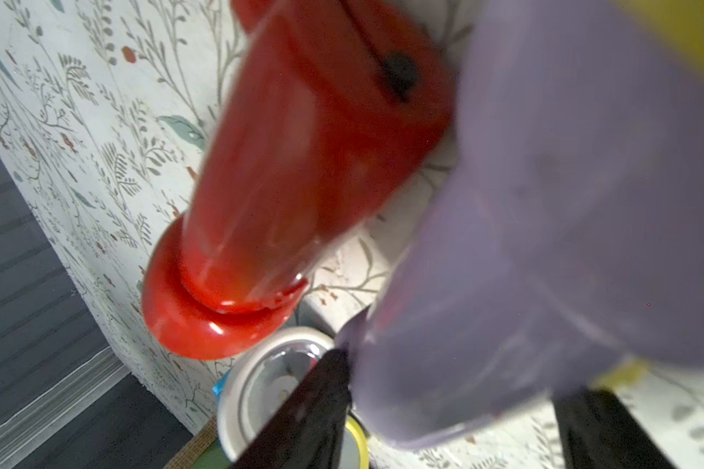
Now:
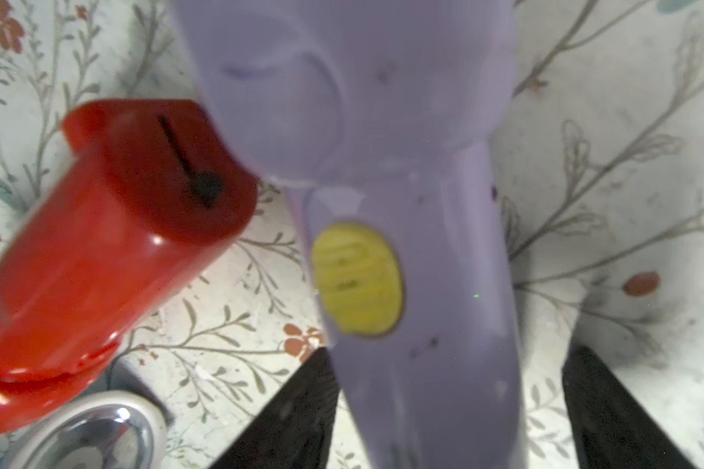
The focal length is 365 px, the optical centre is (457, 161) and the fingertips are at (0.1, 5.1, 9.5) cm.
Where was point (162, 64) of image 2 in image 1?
out of view
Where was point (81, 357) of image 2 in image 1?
[277, 293]
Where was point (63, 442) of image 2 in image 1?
[270, 369]
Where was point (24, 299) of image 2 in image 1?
[221, 225]
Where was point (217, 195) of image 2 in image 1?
[414, 81]
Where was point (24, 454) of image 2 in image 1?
[242, 376]
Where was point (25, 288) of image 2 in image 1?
[220, 213]
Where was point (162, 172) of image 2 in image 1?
[348, 47]
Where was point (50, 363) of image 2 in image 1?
[251, 296]
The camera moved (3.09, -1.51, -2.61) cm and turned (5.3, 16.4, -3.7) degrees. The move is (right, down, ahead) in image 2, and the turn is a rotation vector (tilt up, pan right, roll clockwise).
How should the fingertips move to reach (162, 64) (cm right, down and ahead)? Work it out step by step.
Same point in image 1: out of view, so can't triangulate
Depth ≈ 9.6 cm
Right of the camera ≈ -7.8 cm
Down from the camera ≈ -2.4 cm
From the fingertips = (right, down, depth) − fingertips = (-7.8, -2.4, 9.6) − (0.1, 5.1, 9.5) = (-7.9, -7.5, 0.1) cm
Is that point where the fingertips would close? no
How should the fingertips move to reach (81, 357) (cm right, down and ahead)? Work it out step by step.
Same point in image 1: (277, 293)
Lens distortion: small, but non-square pixels can throw off triangulation
Depth ≈ 10.0 cm
Right of the camera ≈ -10.3 cm
Down from the camera ≈ 5.0 cm
From the fingertips = (right, down, depth) − fingertips = (-10.3, 5.0, 10.0) − (0.1, 5.1, 9.5) = (-10.4, -0.1, 0.5) cm
Is that point where the fingertips would close? no
